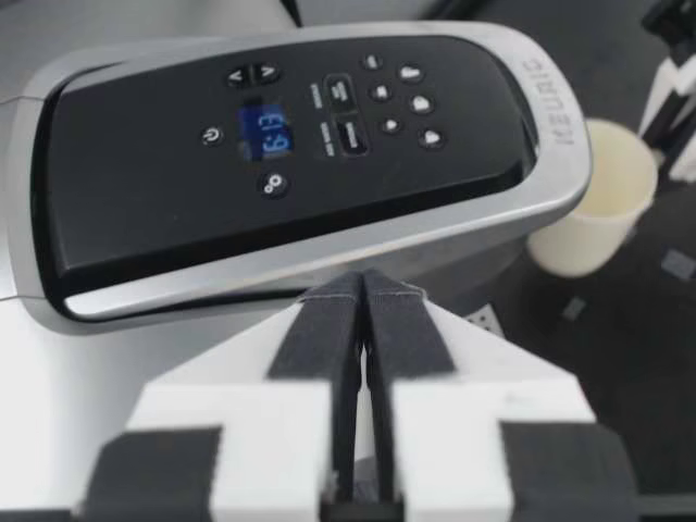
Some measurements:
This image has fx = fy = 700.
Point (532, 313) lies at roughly 526 millimetres from the camera.
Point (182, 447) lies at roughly 60 millimetres from the camera.
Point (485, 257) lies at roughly 266 millimetres from the camera.
